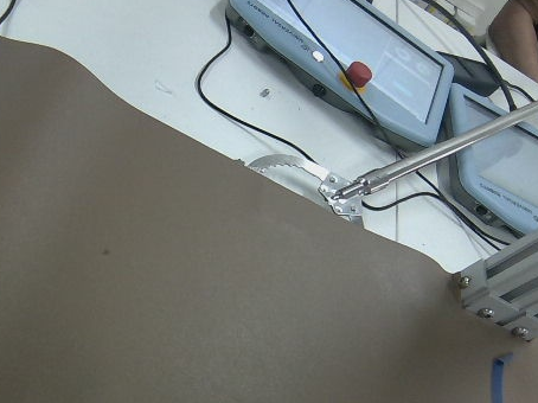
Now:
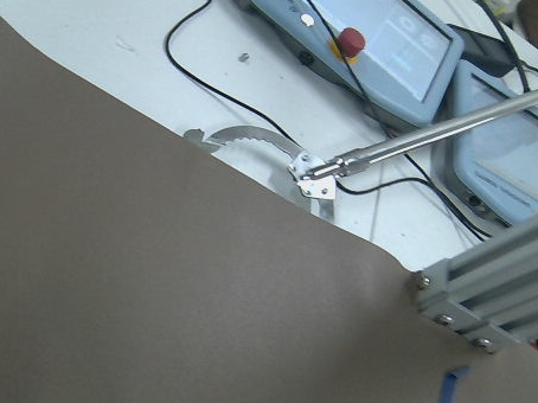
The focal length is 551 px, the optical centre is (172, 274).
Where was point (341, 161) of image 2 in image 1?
[364, 181]
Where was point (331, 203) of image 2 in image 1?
[360, 219]
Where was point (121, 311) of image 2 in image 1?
[225, 319]
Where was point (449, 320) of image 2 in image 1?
[491, 313]
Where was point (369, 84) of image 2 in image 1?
[378, 111]
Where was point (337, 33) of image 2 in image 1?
[345, 67]
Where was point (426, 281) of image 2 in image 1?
[466, 280]
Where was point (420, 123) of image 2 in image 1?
[425, 143]
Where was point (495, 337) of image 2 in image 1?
[532, 325]
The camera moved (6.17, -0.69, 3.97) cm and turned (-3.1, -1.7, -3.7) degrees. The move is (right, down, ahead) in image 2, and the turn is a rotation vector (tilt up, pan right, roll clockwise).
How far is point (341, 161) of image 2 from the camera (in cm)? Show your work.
Match in image 1: (364, 181)
Lens distortion: small
Corrected for the turn = (364, 181) rotated by (3.1, 1.7, 3.7) degrees = (391, 162)
Disparity in x = 391 - 341 = 50 px
Pixels from centre = 391 - 172 = 219 px
Depth = (focal length * move right - pixels from centre * move ahead) / disparity = (551 * 6.17 - 219 * 3.97) / 50 = (3399.67 - 869.43) / 50 = 2530.24 / 50 = 50.6 cm
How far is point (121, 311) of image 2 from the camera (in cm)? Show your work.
Match in image 1: (225, 319)
Lens distortion: small
Corrected for the turn = (225, 319) rotated by (3.1, 1.7, 3.7) degrees = (239, 293)
Disparity in x = 239 - 121 = 118 px
Pixels from centre = 239 - 172 = 67 px
Depth = (focal length * move right - pixels from centre * move ahead) / disparity = (551 * 6.17 - 67 * 3.97) / 118 = (3399.67 - 265.99) / 118 = 3133.68 / 118 = 26.6 cm
